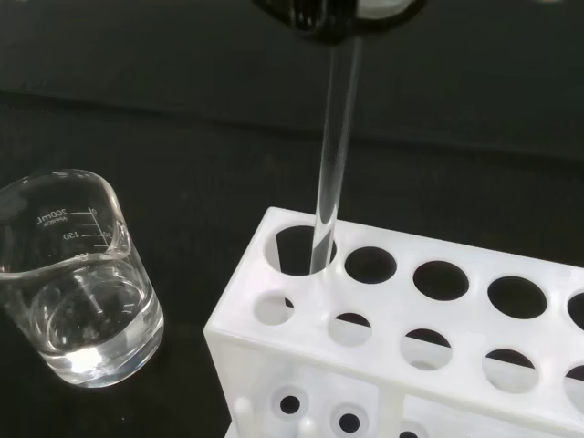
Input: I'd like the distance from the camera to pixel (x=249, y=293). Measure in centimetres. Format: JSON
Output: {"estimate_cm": 22.3}
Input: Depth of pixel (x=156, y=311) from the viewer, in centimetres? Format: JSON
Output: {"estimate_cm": 30.6}
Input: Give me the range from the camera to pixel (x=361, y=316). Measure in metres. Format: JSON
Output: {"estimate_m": 0.216}
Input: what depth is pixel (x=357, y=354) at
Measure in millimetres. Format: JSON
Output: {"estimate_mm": 201}
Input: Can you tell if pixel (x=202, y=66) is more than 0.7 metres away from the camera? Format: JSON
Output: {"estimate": false}
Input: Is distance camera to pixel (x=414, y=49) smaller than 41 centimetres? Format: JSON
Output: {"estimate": false}
